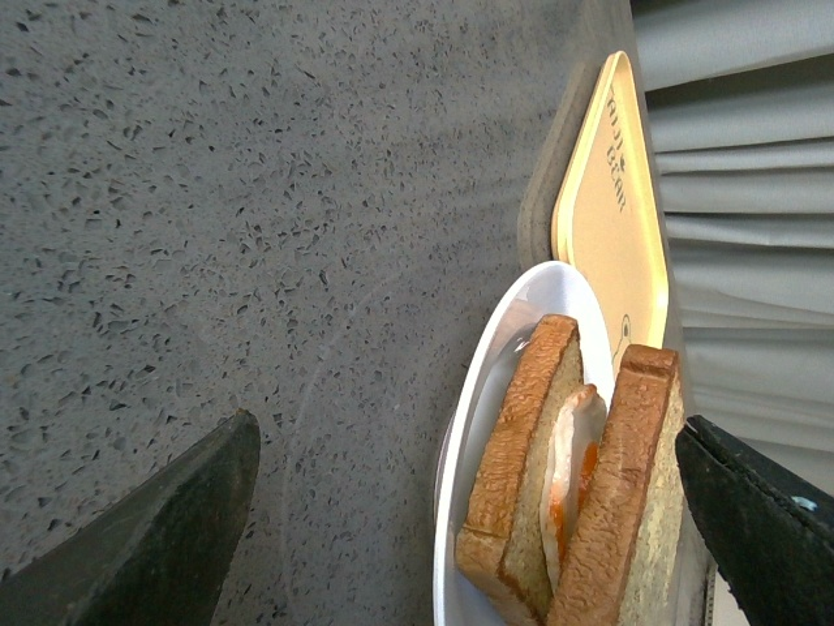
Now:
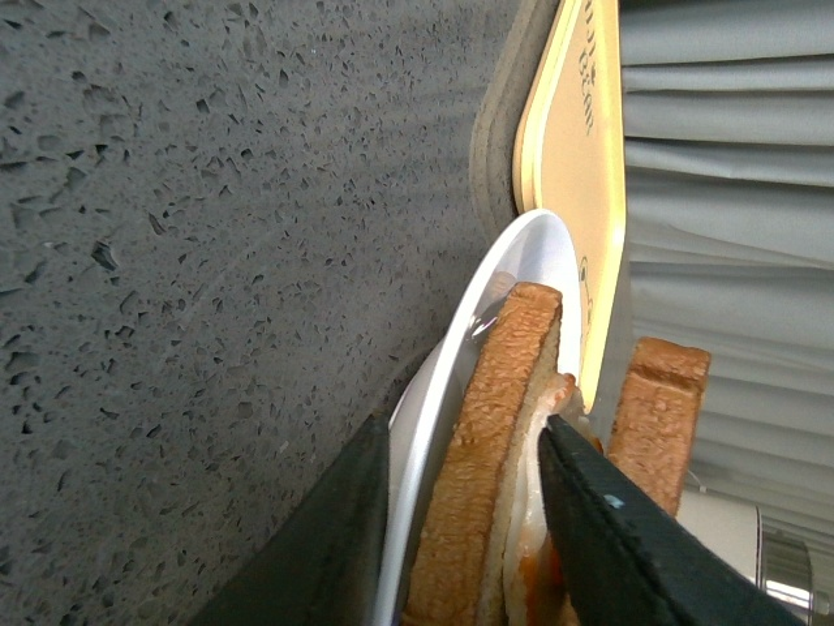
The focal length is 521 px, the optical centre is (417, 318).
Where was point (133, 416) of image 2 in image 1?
[328, 360]
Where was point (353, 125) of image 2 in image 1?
[438, 211]
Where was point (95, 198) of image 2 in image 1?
[321, 248]
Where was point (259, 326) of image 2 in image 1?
[385, 325]
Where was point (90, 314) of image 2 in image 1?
[316, 303]
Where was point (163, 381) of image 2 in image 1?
[341, 345]
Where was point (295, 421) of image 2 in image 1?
[402, 388]
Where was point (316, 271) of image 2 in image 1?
[415, 297]
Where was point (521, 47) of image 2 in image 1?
[554, 151]
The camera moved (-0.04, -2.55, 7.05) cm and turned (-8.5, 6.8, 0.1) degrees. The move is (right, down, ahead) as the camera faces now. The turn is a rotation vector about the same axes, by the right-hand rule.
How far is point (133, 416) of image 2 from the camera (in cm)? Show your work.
In image 1: (328, 360)
Lens distortion: small
Corrected for the turn = (328, 360) rotated by (8.5, -6.8, -0.1) degrees = (263, 283)
Disparity in y = 283 − 416 = -133 px
Pixels from centre = 283 − 318 = -35 px
Depth = (focal length × move down − pixels from centre × move ahead) / disparity = (521 × (-2.55) − (-35) × 7.05) / (-133) = (-1328.55 − (-246.75)) / (-133) = -1081.8 / (-133) = 8.1 cm
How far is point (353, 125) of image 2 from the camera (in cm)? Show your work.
In image 1: (438, 211)
Lens distortion: small
Corrected for the turn = (438, 211) rotated by (8.5, -6.8, -0.1) degrees = (375, 127)
Disparity in x = 375 − 353 = 22 px
Pixels from centre = 375 − 417 = -42 px
Depth = (focal length × move right − pixels from centre × move ahead) / disparity = (521 × (-0.04) − (-42) × 7.05) / 22 = (-20.84 − (-296.1)) / 22 = 275.26 / 22 = 12.5 cm
